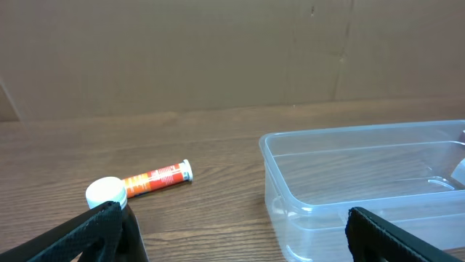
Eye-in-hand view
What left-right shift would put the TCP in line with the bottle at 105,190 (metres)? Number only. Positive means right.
-0.107
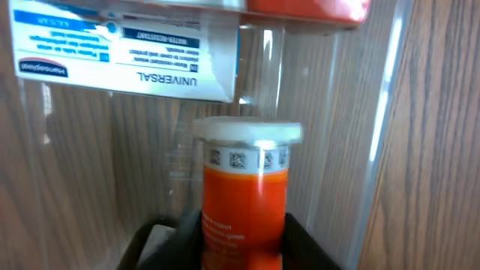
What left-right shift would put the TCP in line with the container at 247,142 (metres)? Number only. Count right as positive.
+0.003
